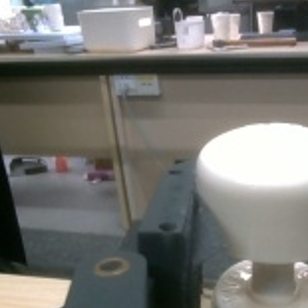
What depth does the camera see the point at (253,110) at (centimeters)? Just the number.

153.1

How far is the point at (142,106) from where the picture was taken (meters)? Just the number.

1.687

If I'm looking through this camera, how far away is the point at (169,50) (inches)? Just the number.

51.8

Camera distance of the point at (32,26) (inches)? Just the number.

76.8

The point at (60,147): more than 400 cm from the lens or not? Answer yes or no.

no

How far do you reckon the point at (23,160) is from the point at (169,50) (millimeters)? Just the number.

1673

